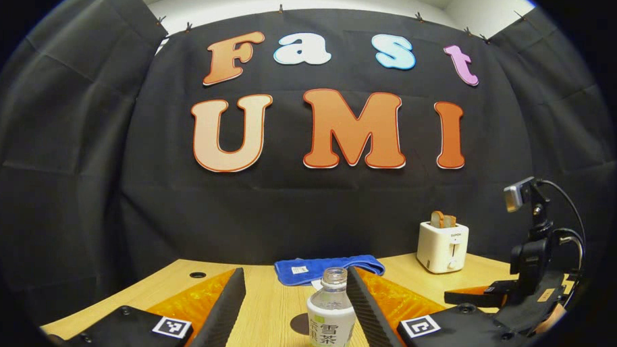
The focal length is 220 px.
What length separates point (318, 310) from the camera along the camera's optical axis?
0.190m

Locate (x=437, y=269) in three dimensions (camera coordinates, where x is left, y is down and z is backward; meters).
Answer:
(-0.410, 0.330, -0.523)

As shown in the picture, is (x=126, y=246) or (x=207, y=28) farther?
(x=207, y=28)

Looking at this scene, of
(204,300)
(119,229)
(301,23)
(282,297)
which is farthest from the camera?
(301,23)

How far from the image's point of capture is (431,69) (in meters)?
0.766

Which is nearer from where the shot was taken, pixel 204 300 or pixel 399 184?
pixel 204 300

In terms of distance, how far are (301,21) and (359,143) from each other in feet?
2.479

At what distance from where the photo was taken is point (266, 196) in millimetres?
686

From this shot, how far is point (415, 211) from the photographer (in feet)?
2.394

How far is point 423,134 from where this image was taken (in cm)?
73.9

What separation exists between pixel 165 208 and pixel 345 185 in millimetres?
659

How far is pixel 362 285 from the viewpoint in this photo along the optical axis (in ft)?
0.372

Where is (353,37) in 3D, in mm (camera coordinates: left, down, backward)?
(-216, -699, -783)

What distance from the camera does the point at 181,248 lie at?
0.664 metres

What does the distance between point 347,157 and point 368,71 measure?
0.420m

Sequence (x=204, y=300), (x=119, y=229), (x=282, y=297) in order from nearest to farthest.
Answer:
(x=204, y=300) → (x=282, y=297) → (x=119, y=229)

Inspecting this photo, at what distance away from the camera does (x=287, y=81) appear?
2.424 feet

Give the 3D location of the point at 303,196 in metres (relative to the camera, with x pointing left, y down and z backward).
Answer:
(0.016, 0.085, -0.692)

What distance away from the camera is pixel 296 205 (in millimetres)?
691

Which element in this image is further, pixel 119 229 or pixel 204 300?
pixel 119 229

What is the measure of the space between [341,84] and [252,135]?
1.288ft

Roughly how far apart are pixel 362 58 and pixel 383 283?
3.005 feet

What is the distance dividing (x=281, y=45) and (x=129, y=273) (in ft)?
4.202
